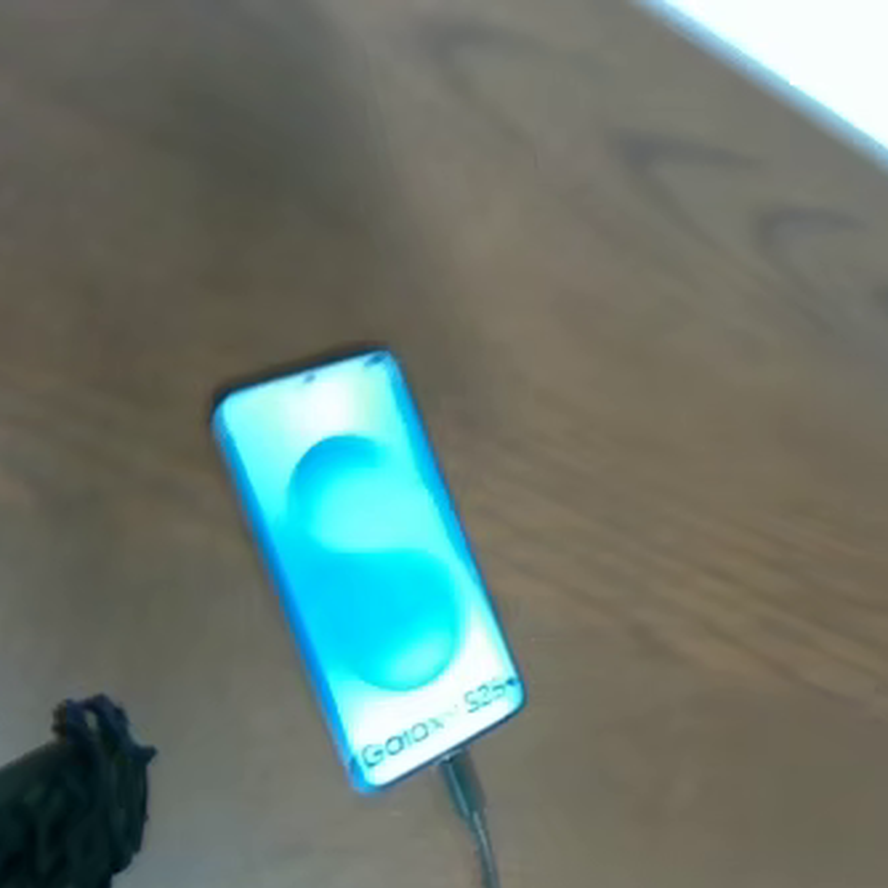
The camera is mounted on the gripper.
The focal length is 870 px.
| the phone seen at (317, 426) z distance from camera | 327 millimetres. |
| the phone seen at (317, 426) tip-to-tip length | 158 millimetres. |
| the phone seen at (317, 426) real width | 74 millimetres. |
